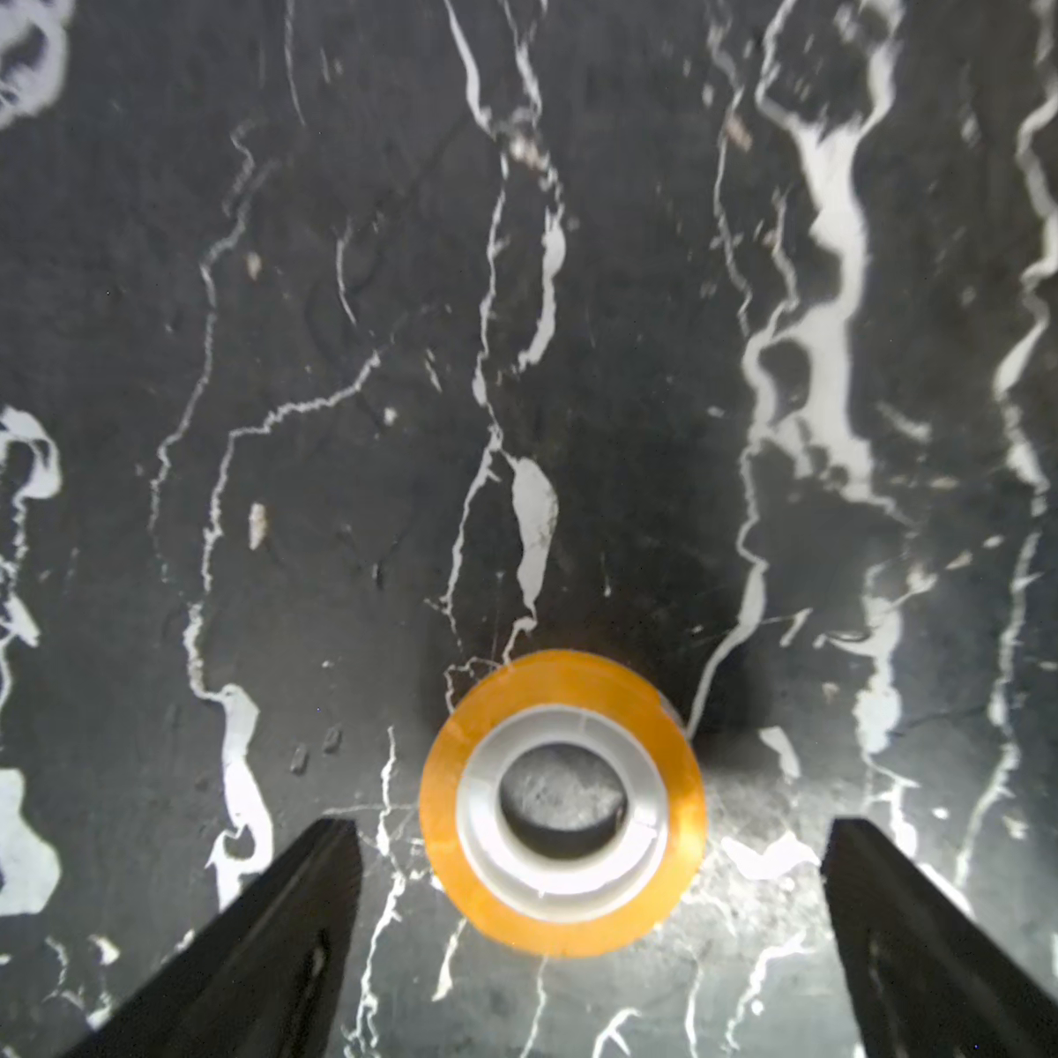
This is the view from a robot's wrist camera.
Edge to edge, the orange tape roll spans 0.05 meters.
